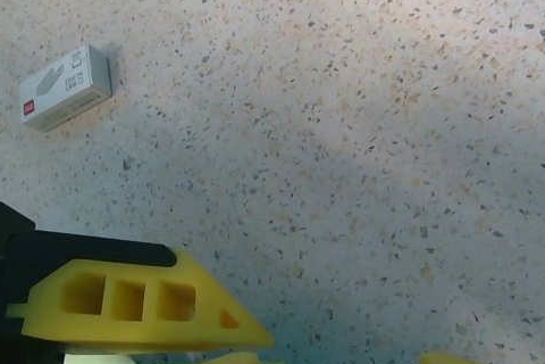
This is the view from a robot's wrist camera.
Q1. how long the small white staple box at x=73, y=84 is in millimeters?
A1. 59

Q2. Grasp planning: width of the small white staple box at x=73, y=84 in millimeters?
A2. 33

